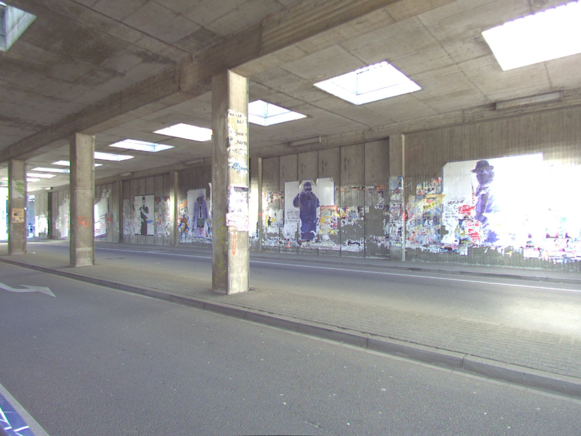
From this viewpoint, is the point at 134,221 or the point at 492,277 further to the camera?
the point at 134,221

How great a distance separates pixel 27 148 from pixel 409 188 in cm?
1470

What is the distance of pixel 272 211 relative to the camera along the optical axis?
56.2 feet

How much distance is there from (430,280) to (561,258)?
419 cm

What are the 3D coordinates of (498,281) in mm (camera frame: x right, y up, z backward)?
(5201, -1547, -9258)

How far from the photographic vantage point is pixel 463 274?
1071 centimetres

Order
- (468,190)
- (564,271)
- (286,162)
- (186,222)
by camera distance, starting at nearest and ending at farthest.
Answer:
(564,271) < (468,190) < (286,162) < (186,222)

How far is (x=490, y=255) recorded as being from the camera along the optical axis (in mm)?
11441

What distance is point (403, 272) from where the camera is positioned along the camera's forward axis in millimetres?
11275

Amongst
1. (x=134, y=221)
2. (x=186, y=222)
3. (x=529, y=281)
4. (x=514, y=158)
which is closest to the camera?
(x=529, y=281)

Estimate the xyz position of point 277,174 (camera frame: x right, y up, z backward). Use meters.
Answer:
(-0.59, 1.98, -16.98)

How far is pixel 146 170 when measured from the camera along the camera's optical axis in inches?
940

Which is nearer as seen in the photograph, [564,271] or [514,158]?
[564,271]

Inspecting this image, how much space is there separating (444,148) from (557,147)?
3.01 m

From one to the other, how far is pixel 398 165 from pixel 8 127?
13.9 metres

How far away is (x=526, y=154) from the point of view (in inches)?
429

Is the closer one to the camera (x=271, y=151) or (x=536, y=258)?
(x=536, y=258)

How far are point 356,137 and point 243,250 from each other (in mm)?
8804

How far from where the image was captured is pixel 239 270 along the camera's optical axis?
6.74 metres

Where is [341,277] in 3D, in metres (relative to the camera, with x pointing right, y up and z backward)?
(1.35, -1.53, -9.64)

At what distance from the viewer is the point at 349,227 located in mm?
14597

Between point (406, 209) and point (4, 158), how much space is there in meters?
17.6

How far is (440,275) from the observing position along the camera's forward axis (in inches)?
410
